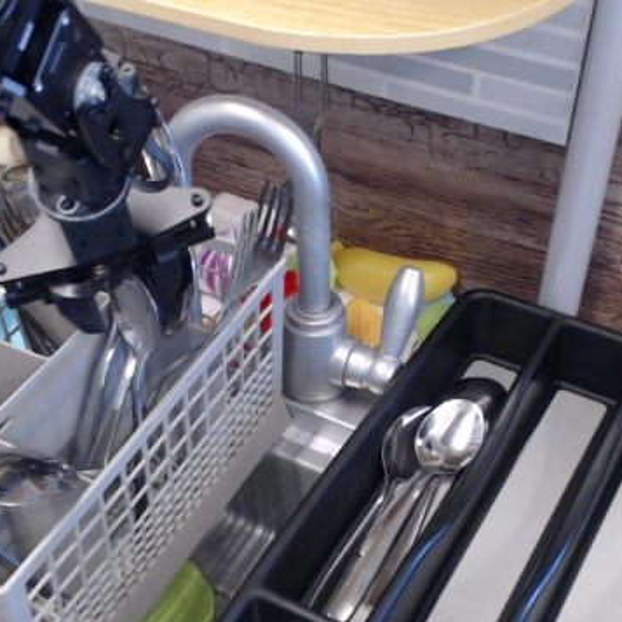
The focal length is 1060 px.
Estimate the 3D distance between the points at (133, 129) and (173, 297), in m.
0.12
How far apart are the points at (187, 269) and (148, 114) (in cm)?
9.8
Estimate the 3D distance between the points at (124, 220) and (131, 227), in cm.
0.7
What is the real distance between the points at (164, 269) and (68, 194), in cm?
7.6
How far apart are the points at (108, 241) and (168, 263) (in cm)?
3.7
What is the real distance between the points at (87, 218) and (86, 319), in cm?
8.9
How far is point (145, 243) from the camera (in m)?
0.49
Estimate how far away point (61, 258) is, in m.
0.47
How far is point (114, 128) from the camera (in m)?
0.40
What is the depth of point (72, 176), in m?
0.41
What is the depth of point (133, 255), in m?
0.49
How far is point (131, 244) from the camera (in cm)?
46.7
